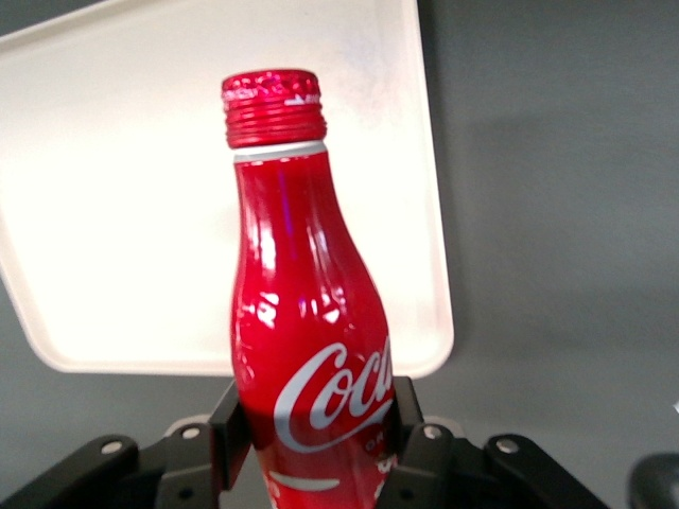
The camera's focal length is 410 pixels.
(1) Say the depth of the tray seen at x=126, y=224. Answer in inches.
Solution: 12in
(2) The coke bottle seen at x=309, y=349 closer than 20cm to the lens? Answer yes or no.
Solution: yes
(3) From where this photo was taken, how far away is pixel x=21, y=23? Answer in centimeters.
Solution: 29cm
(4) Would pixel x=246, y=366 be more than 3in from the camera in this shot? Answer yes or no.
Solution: yes
